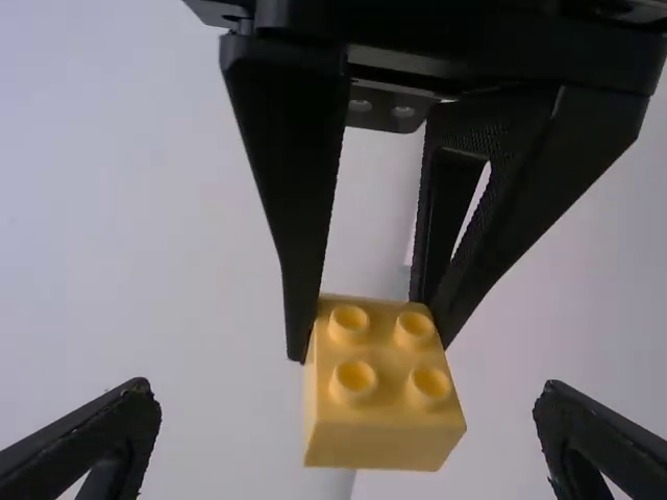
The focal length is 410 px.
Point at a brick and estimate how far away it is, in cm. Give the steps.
Location: (383, 384)
Edge pixels: (383, 469), (388, 301)
Size in the image = √((388 − 383)² + (469 − 301)²) = 168 px
Actual size ≈ 3.7 cm
Depth = focal length × actual size / size in the image = 410 × 3.7 / 168 = 9.0 cm
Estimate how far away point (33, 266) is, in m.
0.41
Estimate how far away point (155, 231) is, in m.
0.41
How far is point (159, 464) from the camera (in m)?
0.40
